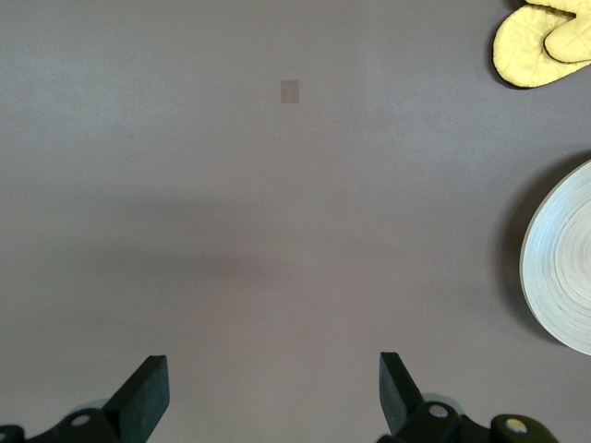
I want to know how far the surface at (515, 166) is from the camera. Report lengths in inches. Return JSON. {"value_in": 19.4}
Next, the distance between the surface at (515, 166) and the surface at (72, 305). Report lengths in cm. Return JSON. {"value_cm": 69.3}
